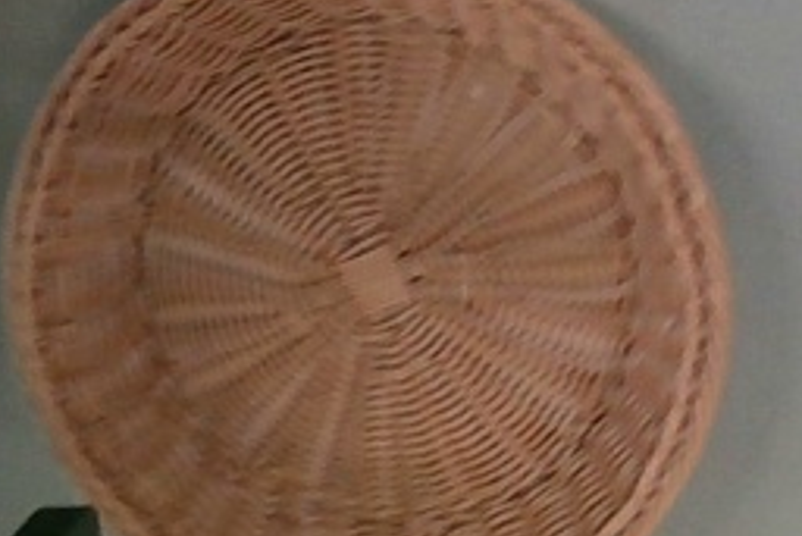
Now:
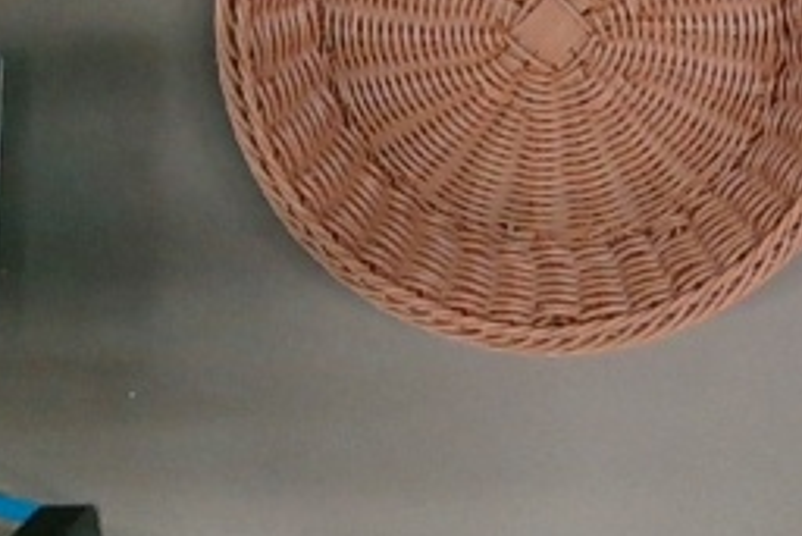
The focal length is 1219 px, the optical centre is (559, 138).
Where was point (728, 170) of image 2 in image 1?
[504, 499]
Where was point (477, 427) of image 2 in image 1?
out of view
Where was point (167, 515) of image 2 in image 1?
out of view
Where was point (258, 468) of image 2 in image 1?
out of view
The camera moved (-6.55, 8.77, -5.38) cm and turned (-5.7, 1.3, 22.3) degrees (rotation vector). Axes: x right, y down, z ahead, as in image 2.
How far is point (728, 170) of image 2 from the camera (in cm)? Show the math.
Same point in image 1: (504, 499)
Lens distortion: small
With the camera's turn undone = (504, 499) rotated by (5.7, -1.3, -22.3) degrees = (593, 373)
Parallax in y = 373 − 170 = 203 px
Pixels from centre = 373 − 138 = 235 px
Depth = (focal length × move down − pixels from centre × move ahead) / parallax = (1219 × 8.77 − 235 × (-5.38)) / 203 = (10690.63 − (-1264.3)) / 203 = 11954.93 / 203 = 58.9 cm
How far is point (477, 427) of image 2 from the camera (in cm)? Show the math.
Same point in image 1: out of view, so can't triangulate
Depth ≈ 64.7 cm
